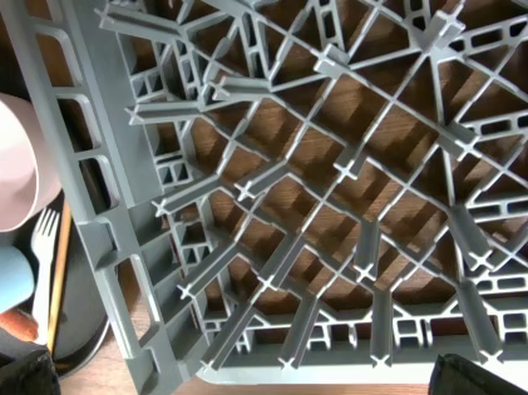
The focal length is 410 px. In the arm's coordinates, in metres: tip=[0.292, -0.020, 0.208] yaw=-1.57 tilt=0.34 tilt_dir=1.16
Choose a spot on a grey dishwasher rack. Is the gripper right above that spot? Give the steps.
Grey dishwasher rack: pixel (374, 188)
Going straight down, the gripper lands at: (340, 191)
Error right in the image: about 0.023 m
Error up in the image: about 0.003 m
Image right, in the arm's axes = (cos(yaw), sin(yaw)) = (cos(-1.57), sin(-1.57)) = (0.001, -1.000)
Image up, in the arm's axes = (-sin(yaw), cos(yaw)) = (1.000, 0.001)
Move = error right * image right + error up * image up = 0.023 * (0.001, -1.000) + 0.003 * (1.000, 0.001) = (0.003, -0.023) m
Goal = tip + move = (0.292, -0.020) + (0.003, -0.023) = (0.295, -0.043) m
Length of the move = sqrt(0.003^2 + (-0.023)^2) = 0.023 m
Lined up (within 0.02 m)? 0.023 >= 0.02, so no
